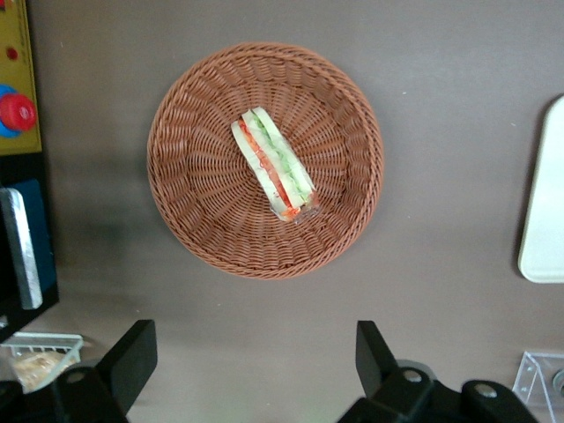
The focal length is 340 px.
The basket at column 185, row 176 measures 0.29 m across.
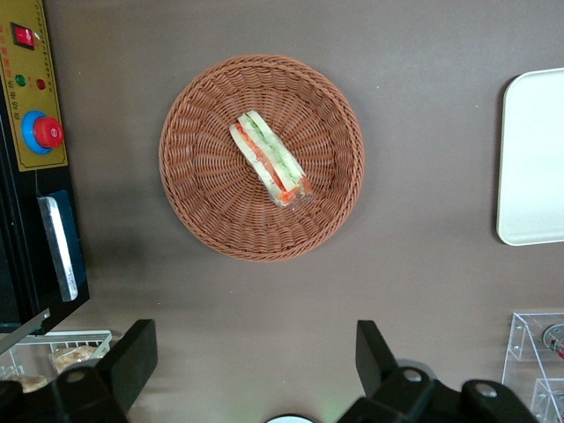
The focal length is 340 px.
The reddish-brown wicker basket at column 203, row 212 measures 0.29 m across.
